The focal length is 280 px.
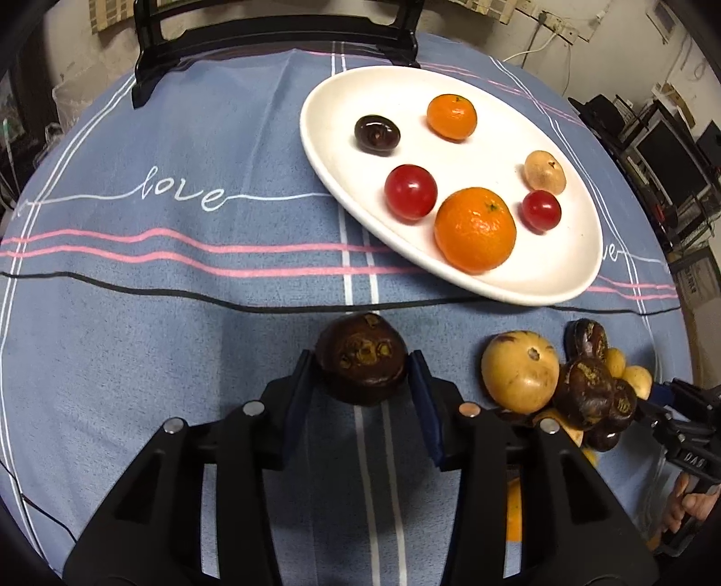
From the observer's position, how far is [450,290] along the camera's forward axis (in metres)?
0.151

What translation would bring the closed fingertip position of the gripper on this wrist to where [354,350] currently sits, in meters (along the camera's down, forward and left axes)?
(-0.009, -0.020, 0.002)

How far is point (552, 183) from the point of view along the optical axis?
182mm

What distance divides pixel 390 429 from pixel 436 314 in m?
0.065

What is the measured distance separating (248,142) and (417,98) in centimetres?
16.5

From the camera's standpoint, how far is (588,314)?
0.165 metres

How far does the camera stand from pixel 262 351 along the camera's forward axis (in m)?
0.122

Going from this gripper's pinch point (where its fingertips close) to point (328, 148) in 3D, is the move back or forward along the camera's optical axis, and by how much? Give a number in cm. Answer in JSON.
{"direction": "forward", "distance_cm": 3.0}

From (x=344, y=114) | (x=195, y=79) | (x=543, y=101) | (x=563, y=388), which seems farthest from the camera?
(x=543, y=101)

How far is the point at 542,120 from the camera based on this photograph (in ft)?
0.913

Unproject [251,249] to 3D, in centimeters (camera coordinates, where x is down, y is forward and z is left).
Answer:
(-2.0, 14.2, 5.9)

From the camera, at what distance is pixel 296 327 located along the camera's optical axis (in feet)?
0.430

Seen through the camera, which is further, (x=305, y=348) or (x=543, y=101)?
(x=543, y=101)

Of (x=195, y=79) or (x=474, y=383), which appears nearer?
(x=474, y=383)

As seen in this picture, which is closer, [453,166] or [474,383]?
[474,383]

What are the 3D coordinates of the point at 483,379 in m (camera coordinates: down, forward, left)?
(0.048, 0.126, -0.063)

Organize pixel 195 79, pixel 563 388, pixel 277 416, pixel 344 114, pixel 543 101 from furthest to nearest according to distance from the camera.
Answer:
pixel 543 101 → pixel 195 79 → pixel 344 114 → pixel 563 388 → pixel 277 416

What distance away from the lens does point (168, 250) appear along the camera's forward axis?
0.125 metres

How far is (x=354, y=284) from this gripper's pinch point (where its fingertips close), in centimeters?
3.8

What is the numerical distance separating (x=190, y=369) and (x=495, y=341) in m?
0.150

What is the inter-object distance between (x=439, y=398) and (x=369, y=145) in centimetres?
16.0

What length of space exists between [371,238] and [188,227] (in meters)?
0.109

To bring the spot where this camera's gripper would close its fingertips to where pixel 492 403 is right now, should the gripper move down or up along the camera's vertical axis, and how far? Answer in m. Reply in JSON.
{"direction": "down", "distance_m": 0.030}

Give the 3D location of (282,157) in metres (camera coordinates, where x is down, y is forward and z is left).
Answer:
(-0.089, 0.172, 0.054)

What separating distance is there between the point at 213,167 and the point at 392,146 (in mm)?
125

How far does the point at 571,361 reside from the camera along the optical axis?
4.52 inches

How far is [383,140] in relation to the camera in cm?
16.7
